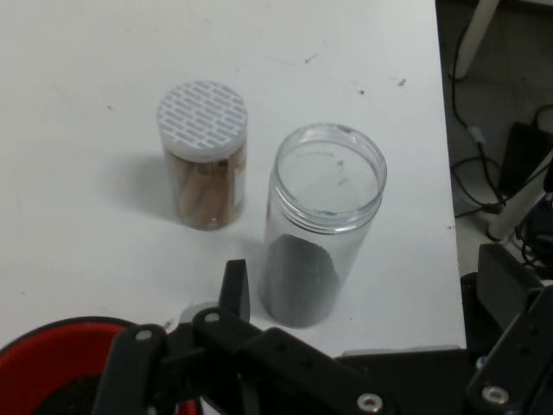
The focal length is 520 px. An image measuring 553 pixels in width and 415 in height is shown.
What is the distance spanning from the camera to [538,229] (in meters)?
1.05

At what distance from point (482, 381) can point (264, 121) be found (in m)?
0.44

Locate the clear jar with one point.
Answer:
(324, 216)

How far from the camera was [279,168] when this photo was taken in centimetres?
28.4

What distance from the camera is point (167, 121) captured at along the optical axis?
0.36 m

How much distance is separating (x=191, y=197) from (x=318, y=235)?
0.505 feet

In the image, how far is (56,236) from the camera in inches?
17.39

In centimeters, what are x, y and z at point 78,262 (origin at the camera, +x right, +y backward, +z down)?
(-16.3, -43.1, 4.5)

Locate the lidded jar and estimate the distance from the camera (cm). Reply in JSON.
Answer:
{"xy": [206, 156], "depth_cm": 36.1}

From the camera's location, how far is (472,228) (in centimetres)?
111.0

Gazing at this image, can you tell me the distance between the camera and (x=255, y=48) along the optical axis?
1.883ft

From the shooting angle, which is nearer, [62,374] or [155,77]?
[62,374]

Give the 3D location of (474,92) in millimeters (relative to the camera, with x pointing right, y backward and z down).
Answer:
(487, -1302, -282)

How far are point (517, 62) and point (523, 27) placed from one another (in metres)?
0.14

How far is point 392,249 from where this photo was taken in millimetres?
455

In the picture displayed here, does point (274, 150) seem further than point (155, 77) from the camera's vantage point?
No

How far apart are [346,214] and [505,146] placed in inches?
42.08

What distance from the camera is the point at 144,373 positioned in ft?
0.37

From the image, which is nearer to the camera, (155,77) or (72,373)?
(72,373)
